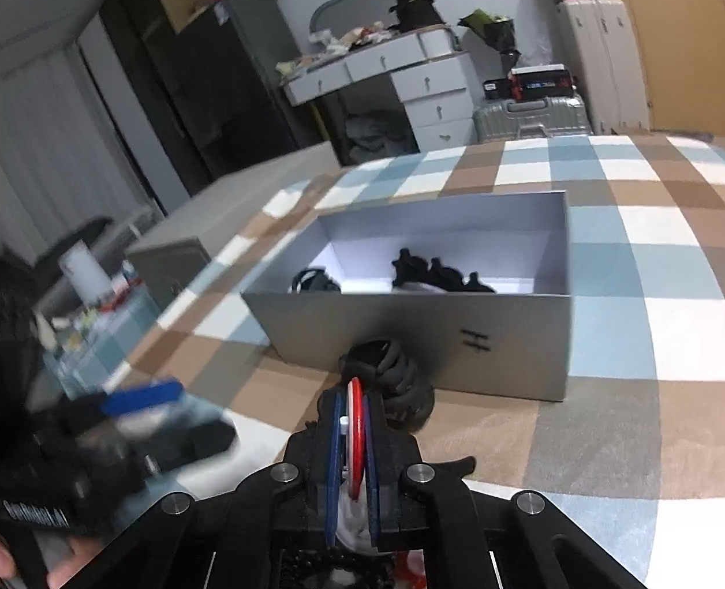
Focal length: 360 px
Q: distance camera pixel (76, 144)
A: About 2321 millimeters
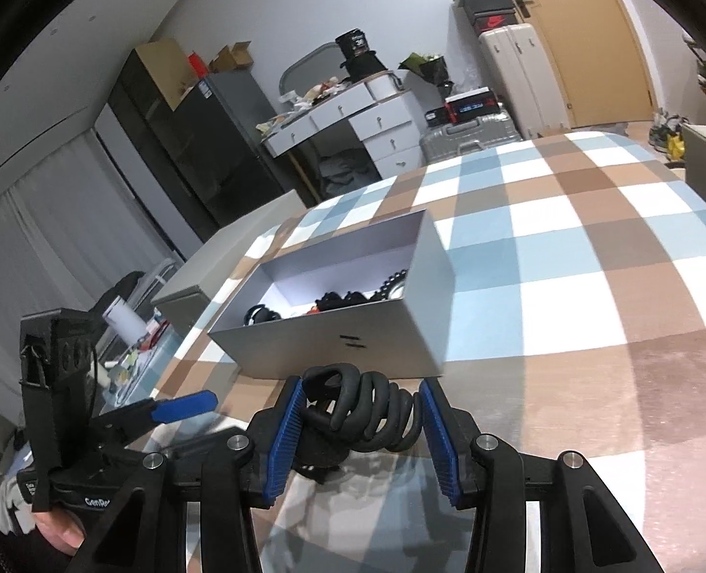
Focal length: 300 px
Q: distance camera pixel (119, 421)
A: About 155 millimeters
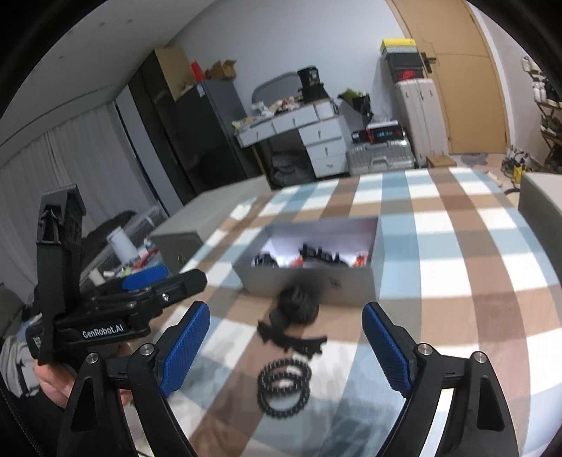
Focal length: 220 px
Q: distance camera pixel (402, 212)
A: About 352 millimeters
